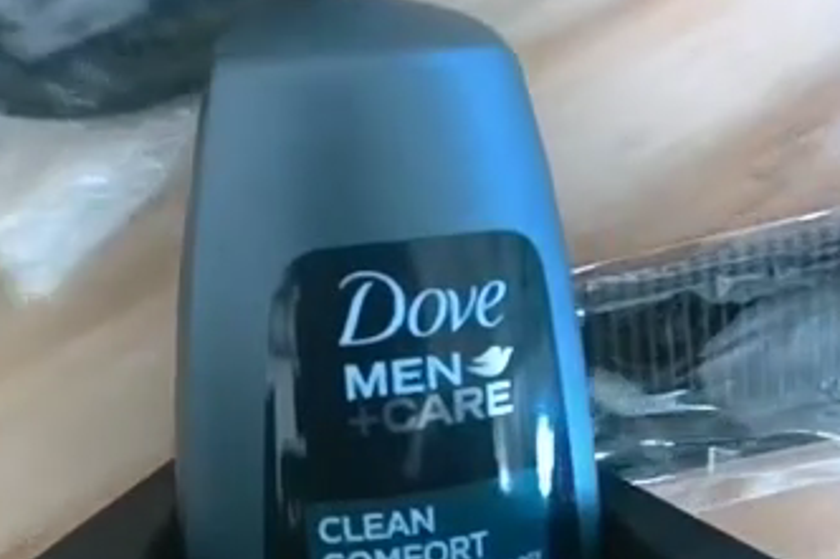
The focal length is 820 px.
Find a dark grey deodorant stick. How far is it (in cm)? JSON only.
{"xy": [388, 476], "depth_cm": 7.3}
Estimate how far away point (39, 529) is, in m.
0.11
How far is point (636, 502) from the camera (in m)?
0.09
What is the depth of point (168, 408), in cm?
10.7
